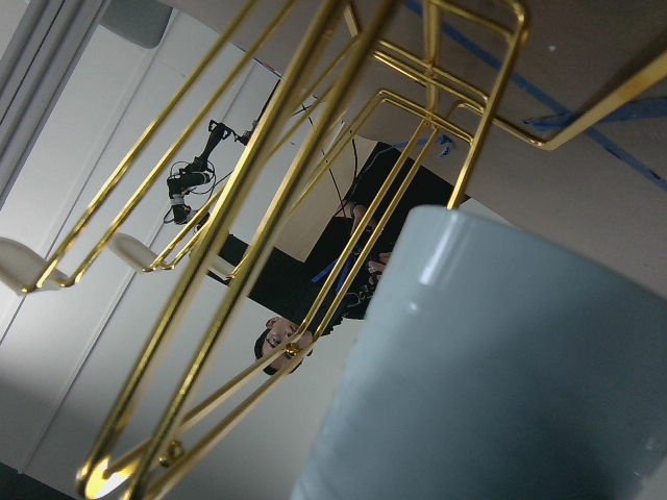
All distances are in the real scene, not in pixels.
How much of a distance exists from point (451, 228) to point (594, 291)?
0.032 m

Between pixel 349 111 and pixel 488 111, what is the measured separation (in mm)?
412

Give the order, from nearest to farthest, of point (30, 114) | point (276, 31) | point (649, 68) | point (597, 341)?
point (597, 341), point (649, 68), point (276, 31), point (30, 114)

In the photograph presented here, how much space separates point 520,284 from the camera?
10.0 centimetres

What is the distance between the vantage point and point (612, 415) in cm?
9.7

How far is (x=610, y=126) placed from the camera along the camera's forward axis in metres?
0.206

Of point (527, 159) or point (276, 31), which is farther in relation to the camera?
point (276, 31)

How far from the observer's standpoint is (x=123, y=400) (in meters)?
0.103

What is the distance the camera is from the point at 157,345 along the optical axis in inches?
4.01

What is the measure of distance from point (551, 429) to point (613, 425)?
0.013 metres

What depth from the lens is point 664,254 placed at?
1.150ft

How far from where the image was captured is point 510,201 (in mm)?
499

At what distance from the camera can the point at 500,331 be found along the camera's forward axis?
101 millimetres

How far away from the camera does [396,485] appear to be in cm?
10.7

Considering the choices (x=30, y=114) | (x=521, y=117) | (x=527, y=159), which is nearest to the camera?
(x=521, y=117)

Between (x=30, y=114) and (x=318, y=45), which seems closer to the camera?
(x=318, y=45)

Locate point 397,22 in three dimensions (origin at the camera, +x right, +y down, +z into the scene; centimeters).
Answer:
(3.2, -11.4, 23.9)

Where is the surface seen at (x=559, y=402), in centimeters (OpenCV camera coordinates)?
(4.5, 3.0, 9.7)

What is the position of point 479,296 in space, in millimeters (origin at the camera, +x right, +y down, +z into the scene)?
(32, 10, 105)

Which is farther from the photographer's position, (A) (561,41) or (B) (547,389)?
(A) (561,41)

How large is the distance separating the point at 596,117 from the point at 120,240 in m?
0.202

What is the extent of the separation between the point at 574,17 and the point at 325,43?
0.289 ft

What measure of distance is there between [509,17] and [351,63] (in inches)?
3.57
